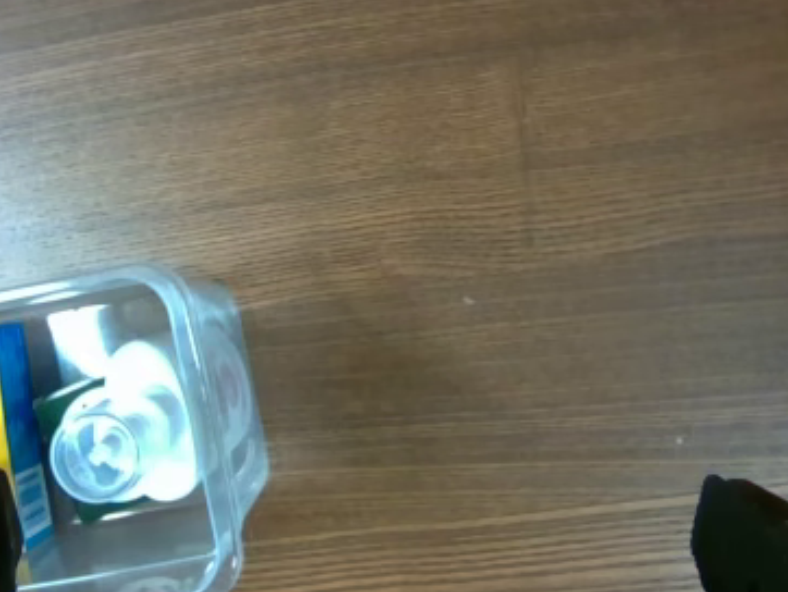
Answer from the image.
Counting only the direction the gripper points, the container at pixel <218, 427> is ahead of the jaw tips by 14.1 centimetres.
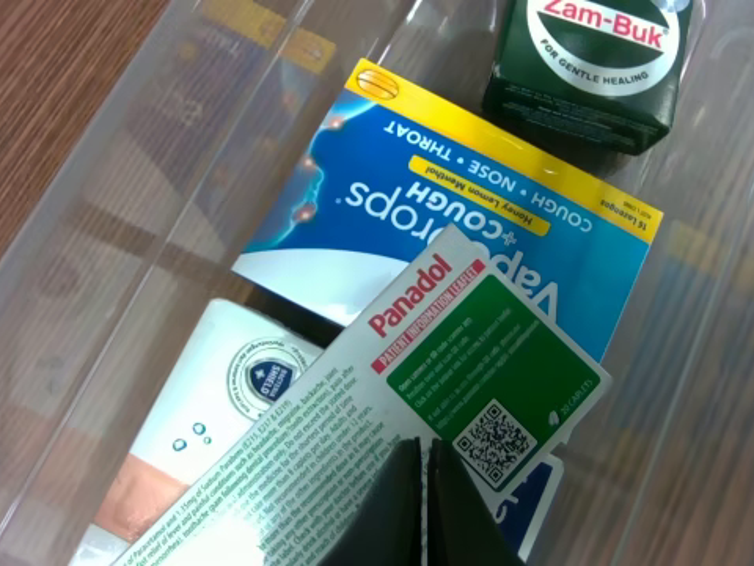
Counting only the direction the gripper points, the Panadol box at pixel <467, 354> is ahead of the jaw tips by 2.3 centimetres.
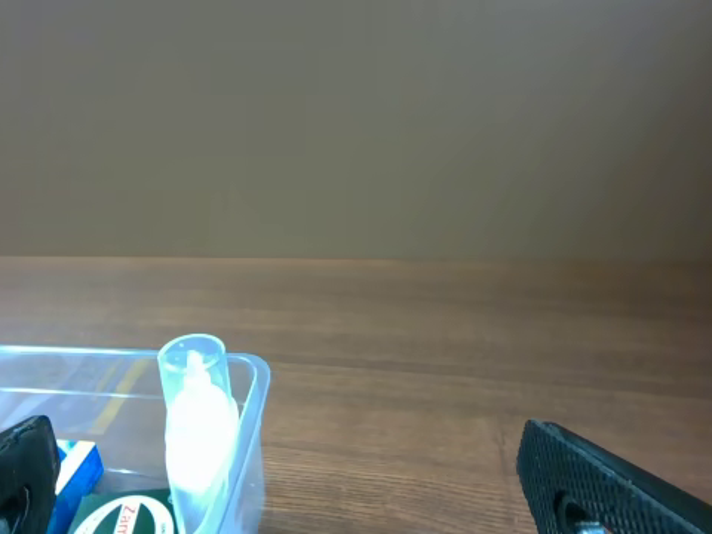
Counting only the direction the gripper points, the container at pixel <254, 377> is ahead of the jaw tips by 14.4 centimetres.
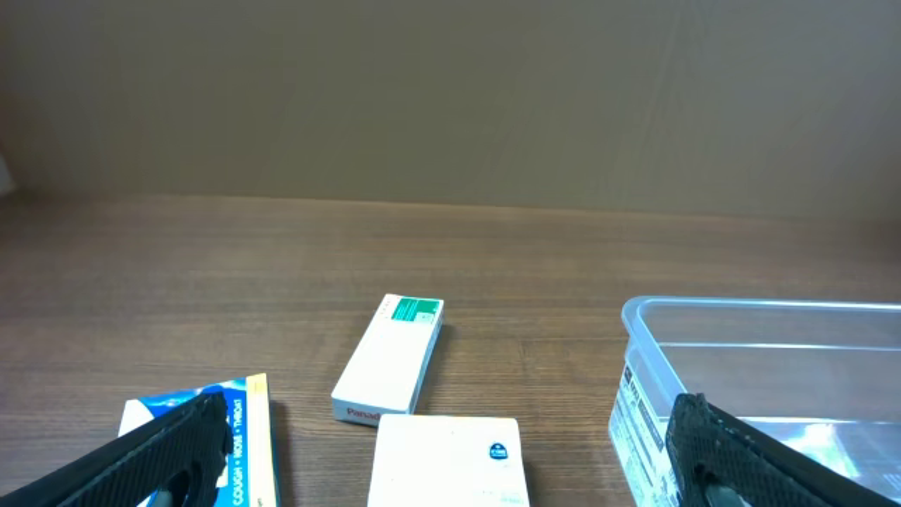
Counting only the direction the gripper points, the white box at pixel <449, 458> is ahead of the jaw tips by 9.7 centimetres.
